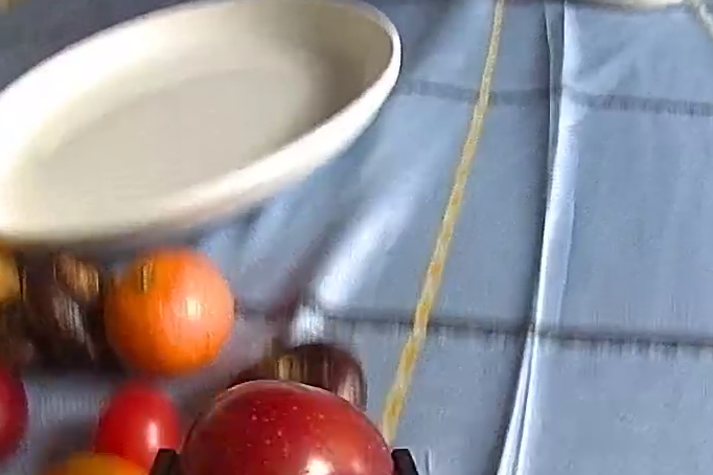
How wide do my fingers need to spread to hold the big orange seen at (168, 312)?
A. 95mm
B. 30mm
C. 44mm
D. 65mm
C
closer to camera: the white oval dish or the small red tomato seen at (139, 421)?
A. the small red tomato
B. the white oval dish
A
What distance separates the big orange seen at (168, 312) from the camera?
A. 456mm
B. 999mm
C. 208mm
C
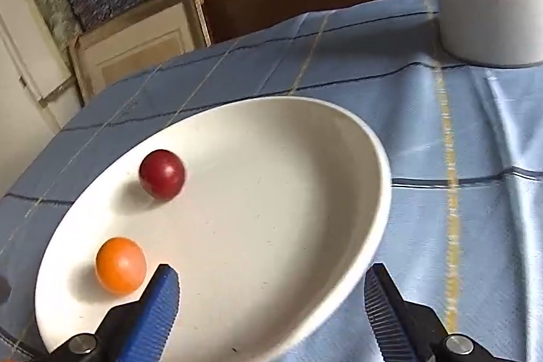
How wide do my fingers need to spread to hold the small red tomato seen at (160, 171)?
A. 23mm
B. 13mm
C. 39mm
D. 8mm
C
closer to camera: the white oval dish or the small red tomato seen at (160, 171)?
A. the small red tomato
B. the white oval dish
B
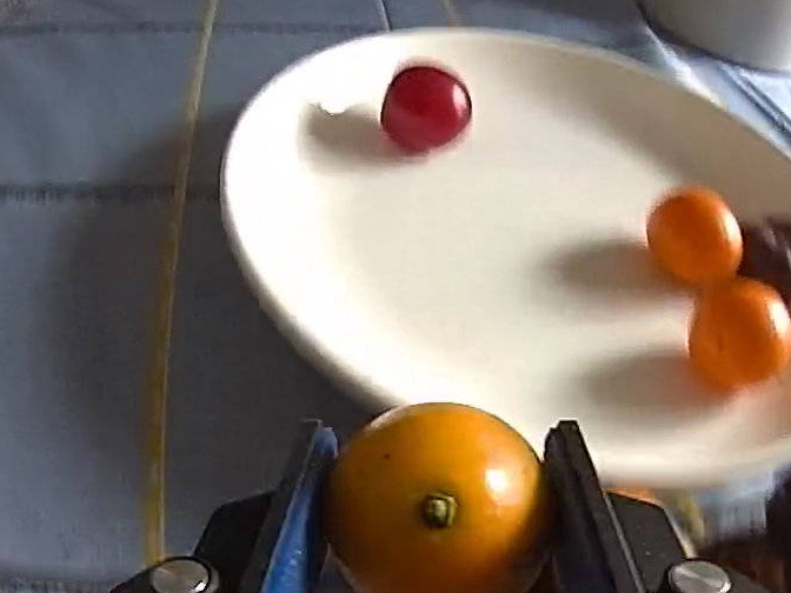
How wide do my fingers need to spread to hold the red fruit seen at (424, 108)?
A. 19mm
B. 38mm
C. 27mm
B
